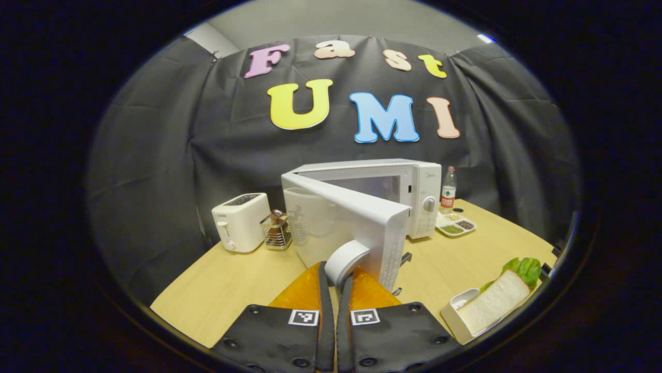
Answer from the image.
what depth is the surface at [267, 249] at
Roughly 19.9 in.
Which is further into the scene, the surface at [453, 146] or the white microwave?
The surface at [453, 146] is the farther one.
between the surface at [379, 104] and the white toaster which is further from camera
The surface at [379, 104] is the farther one.
